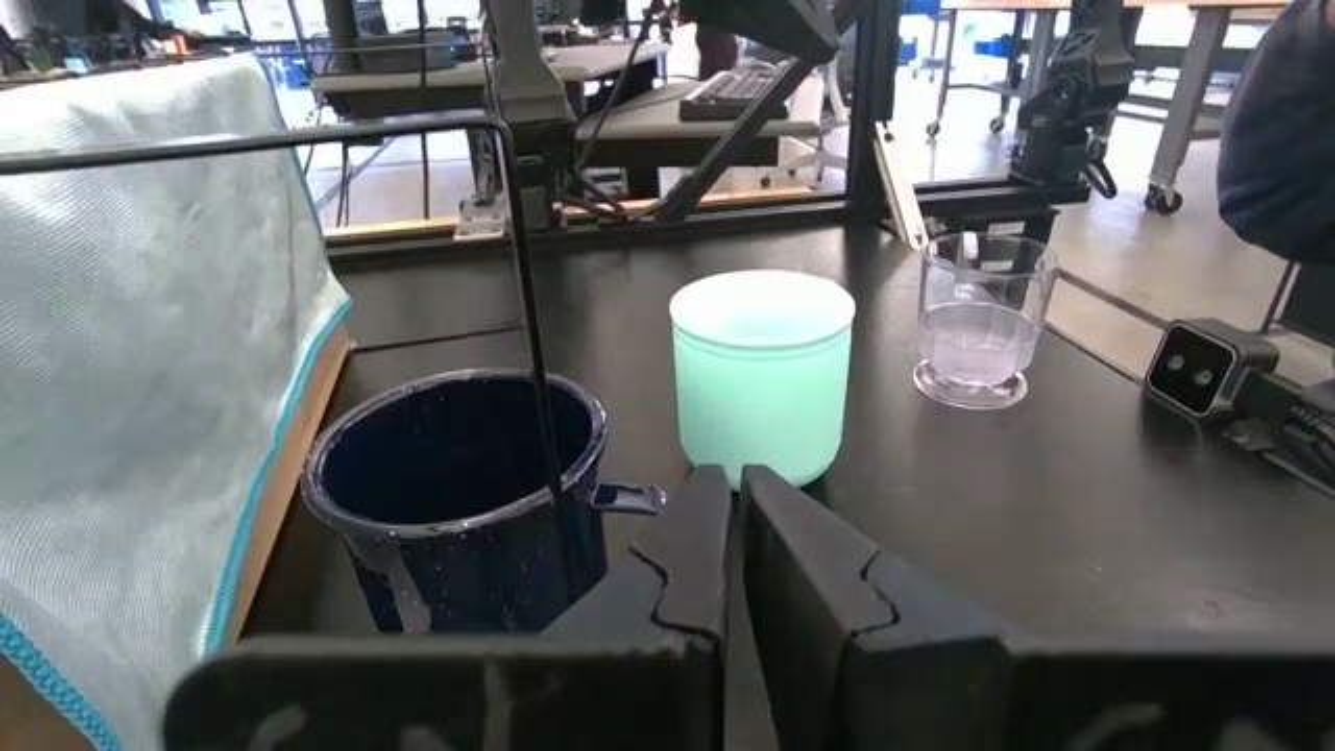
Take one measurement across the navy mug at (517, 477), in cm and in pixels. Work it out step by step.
Actual span ≈ 9.2 cm
Endpoints: (358, 570), (605, 427)
Span in the image = sqrt((605 - 358)^2 + (570 - 427)^2) = 285 px
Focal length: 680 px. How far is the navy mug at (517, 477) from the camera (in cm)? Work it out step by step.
Depth = focal length * actual span / span in the image = 680 * 9.2 / 285 = 22.0 cm
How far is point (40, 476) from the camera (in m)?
0.17
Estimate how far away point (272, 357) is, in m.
0.34
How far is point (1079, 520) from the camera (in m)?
0.31
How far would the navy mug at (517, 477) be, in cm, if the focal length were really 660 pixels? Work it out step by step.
Depth = focal length * actual span / span in the image = 660 * 9.2 / 285 = 21.3 cm
